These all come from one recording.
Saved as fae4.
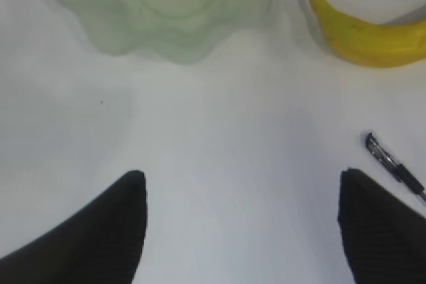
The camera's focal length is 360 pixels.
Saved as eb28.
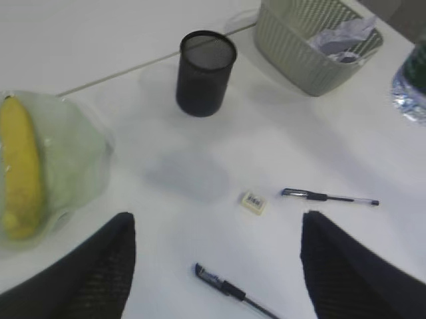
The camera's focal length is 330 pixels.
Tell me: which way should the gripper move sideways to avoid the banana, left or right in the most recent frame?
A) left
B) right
B

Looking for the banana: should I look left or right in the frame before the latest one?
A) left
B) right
B

